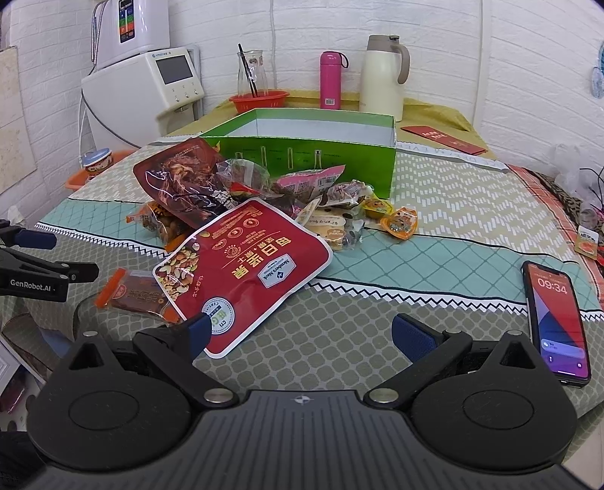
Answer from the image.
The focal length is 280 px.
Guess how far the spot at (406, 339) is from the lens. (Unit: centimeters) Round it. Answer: Approximately 11 cm.
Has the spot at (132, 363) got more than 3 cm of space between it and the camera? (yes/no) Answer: Yes.
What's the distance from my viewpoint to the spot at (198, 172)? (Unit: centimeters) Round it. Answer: It's about 30 cm away.
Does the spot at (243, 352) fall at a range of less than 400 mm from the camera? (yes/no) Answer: Yes.
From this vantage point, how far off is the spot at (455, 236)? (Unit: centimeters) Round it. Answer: Close to 28 cm.
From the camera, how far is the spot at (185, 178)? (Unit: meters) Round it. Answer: The spot at (185, 178) sits about 0.28 m away.
